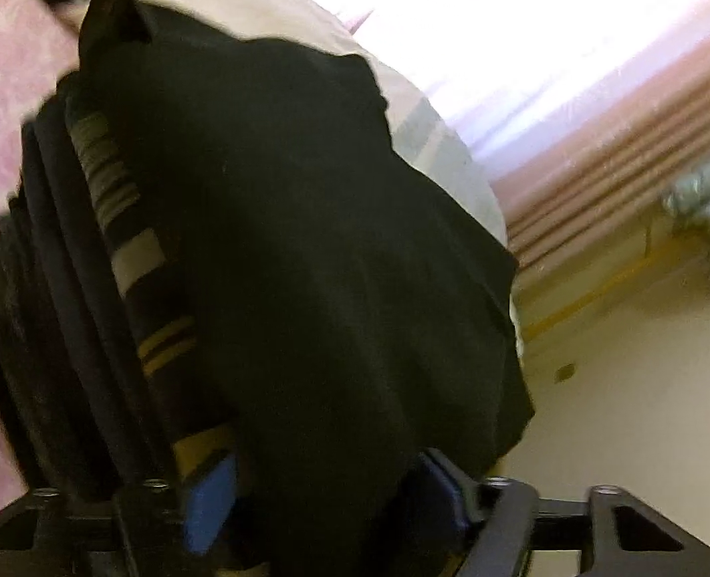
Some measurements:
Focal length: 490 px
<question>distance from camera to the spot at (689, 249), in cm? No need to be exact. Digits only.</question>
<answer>158</answer>
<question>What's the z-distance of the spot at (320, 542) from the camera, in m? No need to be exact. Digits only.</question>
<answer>0.13</answer>
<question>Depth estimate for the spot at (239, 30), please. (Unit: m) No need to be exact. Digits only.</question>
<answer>0.77</answer>
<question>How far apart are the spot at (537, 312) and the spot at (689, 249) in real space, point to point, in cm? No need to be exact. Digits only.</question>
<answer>71</answer>
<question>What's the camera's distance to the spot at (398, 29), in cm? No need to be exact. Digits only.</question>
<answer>162</answer>
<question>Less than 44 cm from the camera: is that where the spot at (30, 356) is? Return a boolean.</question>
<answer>true</answer>
